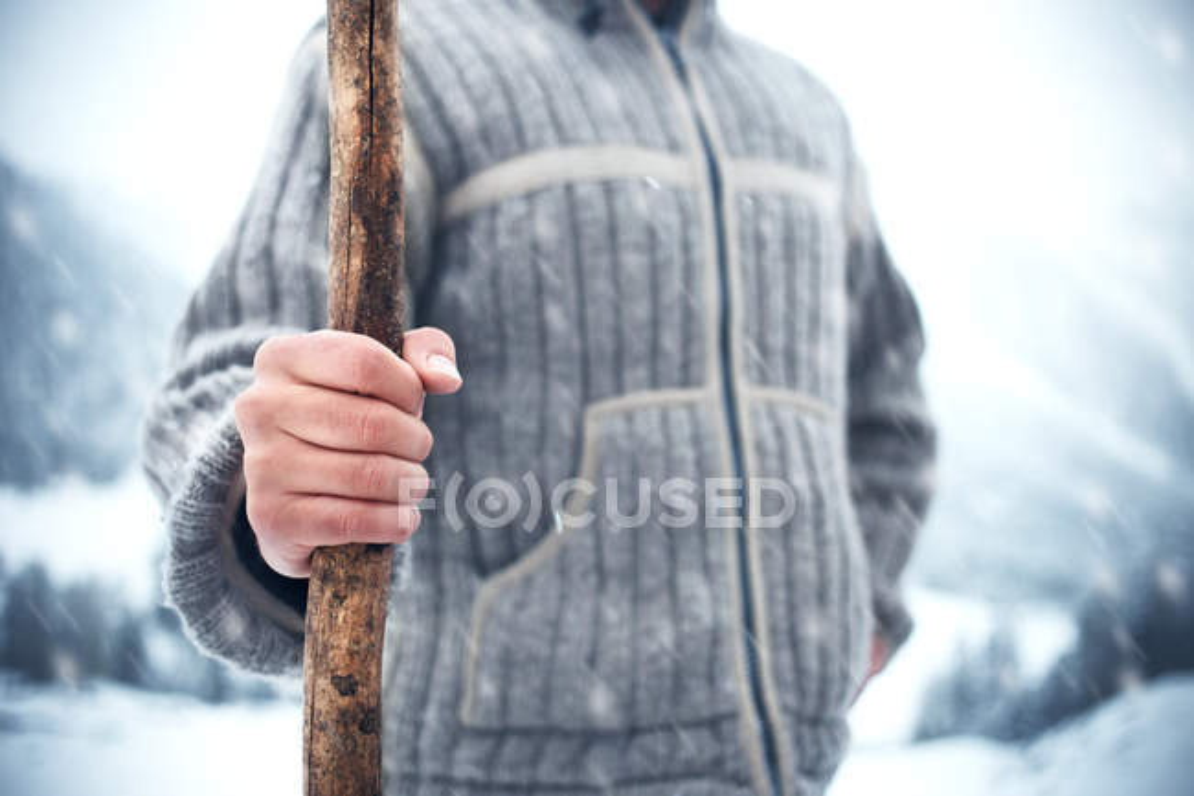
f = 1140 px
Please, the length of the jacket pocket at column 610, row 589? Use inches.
7.8

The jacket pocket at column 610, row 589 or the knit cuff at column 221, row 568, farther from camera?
jacket pocket

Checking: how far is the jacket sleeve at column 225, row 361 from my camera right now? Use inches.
21.4

